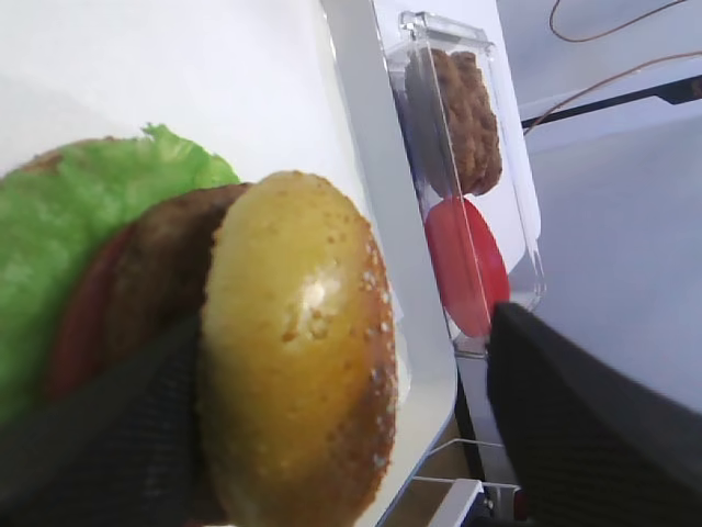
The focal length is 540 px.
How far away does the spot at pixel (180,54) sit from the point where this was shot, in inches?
7.9in

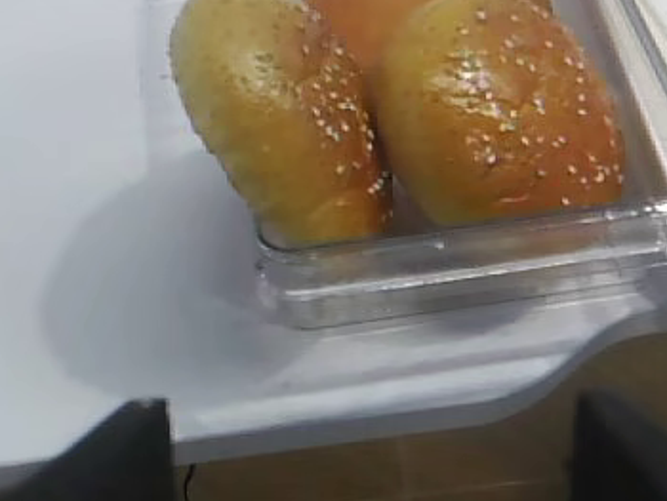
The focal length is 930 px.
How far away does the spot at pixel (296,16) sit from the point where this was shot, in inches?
10.4in

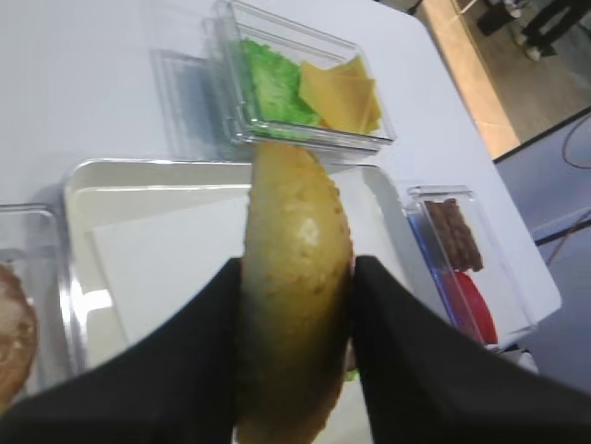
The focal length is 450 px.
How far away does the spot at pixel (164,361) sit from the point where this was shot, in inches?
2.7in

